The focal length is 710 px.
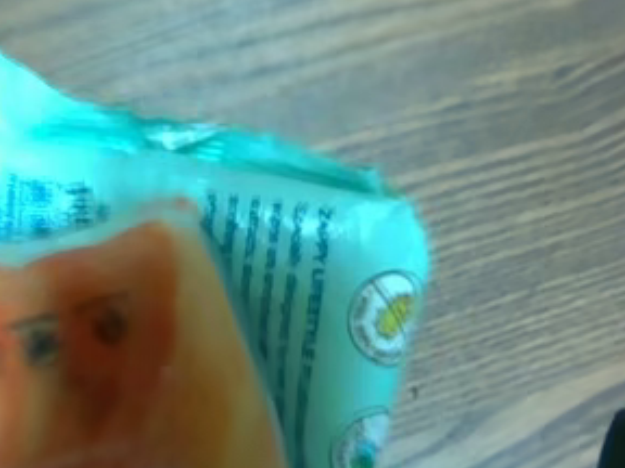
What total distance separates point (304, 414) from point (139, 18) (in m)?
0.145

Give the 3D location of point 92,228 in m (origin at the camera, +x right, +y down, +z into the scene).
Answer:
(-0.030, -0.001, 0.094)

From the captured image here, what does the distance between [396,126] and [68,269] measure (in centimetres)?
15.5

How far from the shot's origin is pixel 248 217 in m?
0.095

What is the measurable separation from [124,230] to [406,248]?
1.53 inches

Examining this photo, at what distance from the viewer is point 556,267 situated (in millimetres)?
228

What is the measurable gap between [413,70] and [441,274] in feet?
0.203

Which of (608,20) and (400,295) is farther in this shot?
(608,20)

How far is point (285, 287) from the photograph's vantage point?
0.313 ft

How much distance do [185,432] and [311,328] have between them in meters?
0.024

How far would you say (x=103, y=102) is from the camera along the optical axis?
201 millimetres

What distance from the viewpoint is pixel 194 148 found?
0.099 m

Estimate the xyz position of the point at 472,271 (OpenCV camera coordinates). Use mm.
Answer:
(47, 11, 223)

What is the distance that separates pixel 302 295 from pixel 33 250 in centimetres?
3.6

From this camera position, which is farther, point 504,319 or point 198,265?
point 504,319

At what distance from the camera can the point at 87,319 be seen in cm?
7.5

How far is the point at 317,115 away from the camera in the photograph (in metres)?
0.212

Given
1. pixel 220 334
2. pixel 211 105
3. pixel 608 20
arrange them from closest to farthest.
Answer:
pixel 220 334
pixel 211 105
pixel 608 20

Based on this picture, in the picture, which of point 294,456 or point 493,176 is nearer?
point 294,456

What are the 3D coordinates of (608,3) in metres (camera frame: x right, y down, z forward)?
(0.089, -0.070, 0.227)

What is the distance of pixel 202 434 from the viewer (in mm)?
80

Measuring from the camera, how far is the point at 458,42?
0.219m

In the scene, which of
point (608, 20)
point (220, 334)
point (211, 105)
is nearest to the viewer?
point (220, 334)
